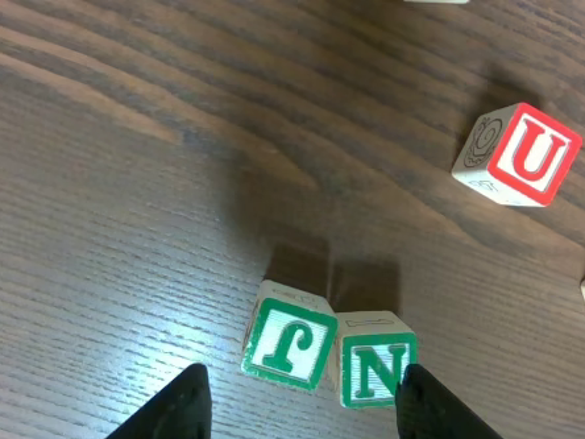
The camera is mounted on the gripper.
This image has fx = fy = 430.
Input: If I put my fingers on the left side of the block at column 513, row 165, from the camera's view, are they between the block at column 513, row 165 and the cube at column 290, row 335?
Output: yes
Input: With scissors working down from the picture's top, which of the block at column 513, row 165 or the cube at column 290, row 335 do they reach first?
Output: the block
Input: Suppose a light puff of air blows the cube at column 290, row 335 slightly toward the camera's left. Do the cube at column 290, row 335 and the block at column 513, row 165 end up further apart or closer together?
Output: further apart
